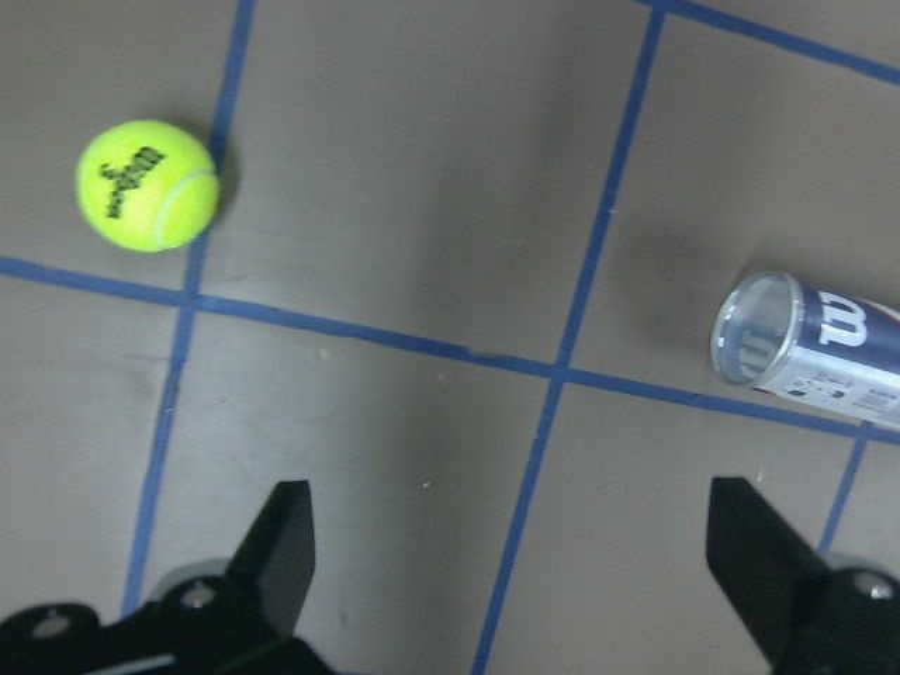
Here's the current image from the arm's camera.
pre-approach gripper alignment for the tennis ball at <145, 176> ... Left: 17.0 cm, then up: 8.1 cm
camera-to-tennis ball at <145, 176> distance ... 32.1 cm
